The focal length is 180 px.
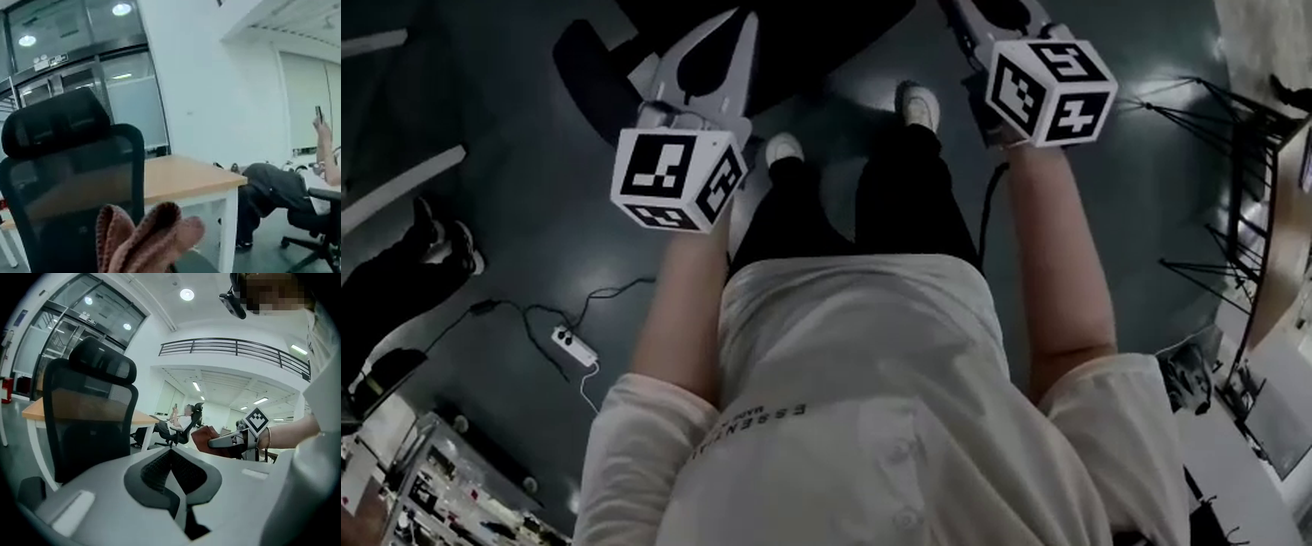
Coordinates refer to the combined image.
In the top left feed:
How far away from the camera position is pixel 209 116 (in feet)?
9.972

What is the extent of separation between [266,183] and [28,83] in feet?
12.153

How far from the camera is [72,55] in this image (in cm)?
284.6

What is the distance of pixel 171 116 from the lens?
2966 millimetres

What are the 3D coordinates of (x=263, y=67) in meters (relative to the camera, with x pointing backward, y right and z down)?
(-3.261, 1.634, -1.274)

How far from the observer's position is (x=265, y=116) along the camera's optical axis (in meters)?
3.216

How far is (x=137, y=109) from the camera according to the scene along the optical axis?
3.157 m

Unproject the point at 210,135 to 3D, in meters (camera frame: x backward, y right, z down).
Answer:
(-3.027, 0.639, -0.031)

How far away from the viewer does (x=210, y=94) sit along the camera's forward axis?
3059mm

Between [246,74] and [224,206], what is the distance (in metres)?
3.052

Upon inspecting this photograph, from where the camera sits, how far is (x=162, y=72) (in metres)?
2.959

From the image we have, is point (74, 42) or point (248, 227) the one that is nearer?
point (248, 227)

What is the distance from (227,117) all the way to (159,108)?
3.760ft

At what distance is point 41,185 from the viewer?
44.0 centimetres

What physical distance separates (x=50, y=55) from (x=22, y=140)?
127.37 inches

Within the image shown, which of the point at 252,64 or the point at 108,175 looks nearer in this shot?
the point at 108,175

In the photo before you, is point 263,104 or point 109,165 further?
point 263,104

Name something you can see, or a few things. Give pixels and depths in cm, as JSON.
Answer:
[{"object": "black chair", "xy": [73, 195], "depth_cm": 45.7}]
